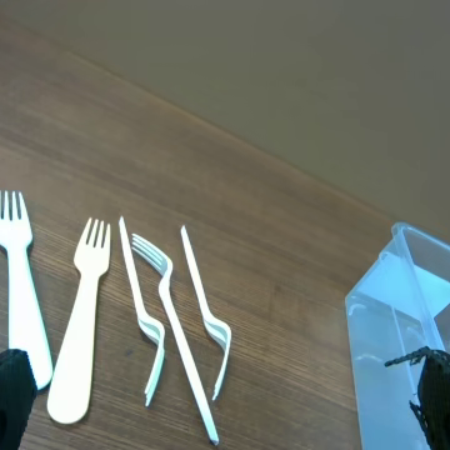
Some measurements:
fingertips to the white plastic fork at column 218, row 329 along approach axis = 6.9in
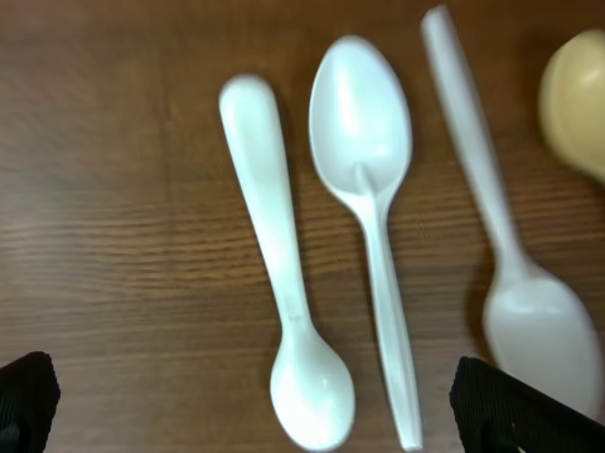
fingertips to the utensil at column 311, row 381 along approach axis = 2.2in
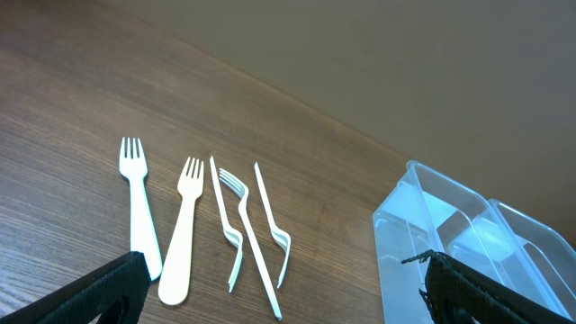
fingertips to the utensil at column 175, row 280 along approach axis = 3.8in
